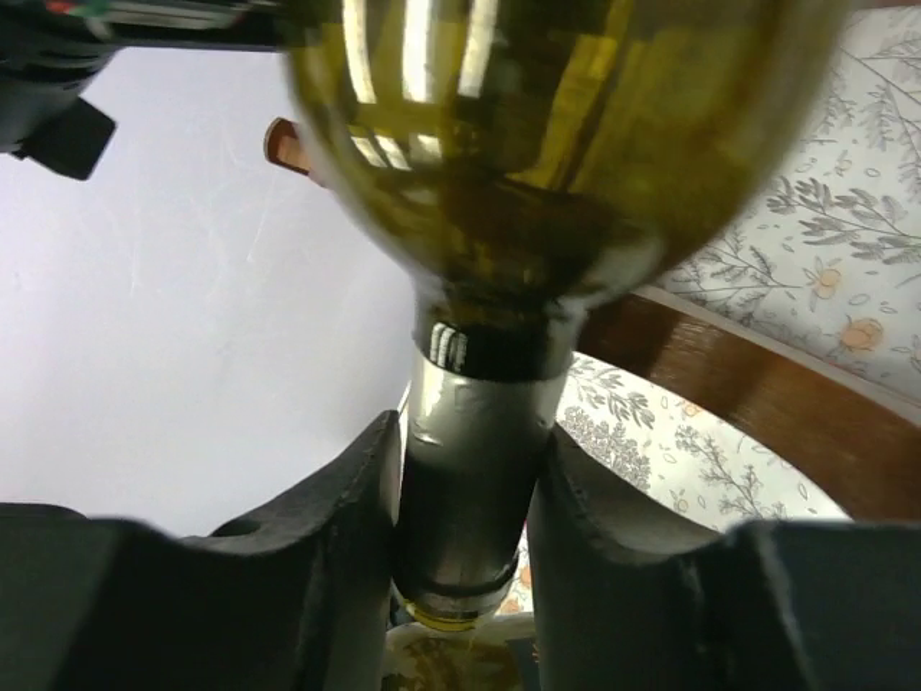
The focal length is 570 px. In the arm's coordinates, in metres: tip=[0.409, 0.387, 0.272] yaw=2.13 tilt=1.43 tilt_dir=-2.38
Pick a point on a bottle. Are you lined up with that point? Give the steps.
Bottle: pixel (538, 151)
Where the gripper would land if it went straight down: (870, 517)
Error right in the image ≈ 0.078 m (measured in the arm's xy plane; from this camera angle, the point appears left of the landing spot)
Error up in the image ≈ 0.008 m
Image right, in the arm's axes = (cos(yaw), sin(yaw)) = (cos(2.13), sin(2.13)) = (-0.531, 0.848)
Image up, in the arm's axes = (-sin(yaw), cos(yaw)) = (-0.848, -0.531)
Move = error right × image right + error up × image up = 0.078 × (-0.531, 0.848) + 0.008 × (-0.848, -0.531) = (-0.048, 0.062) m
Goal = tip + move = (0.409, 0.387) + (-0.048, 0.062) = (0.361, 0.449) m
Length of the move = √((-0.048)² + 0.062²) = 0.078 m
Lined up (within 0.02 m)? 0.078 ≥ 0.02, so no
